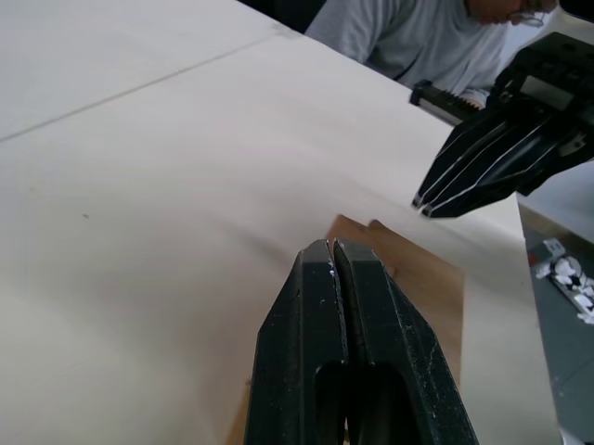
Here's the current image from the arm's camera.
Relative to the camera, the spot at pixel (522, 292) sits at a depth of 29.5 cm.
Measured from the camera, the grey shirt at pixel (418, 38) is 87.2 cm away.
The camera sees the spot at pixel (397, 61) at a depth of 90.8 cm.
The range from the camera to the spot at pixel (379, 51) is 89.8 cm.
The front-to-back separation from the spot at pixel (237, 45) back to the spot at pixel (380, 31) is 42.0 cm.
The direct distance between the spot at pixel (515, 64) and the grey shirt at pixel (418, 38) works out to 81.6 cm.
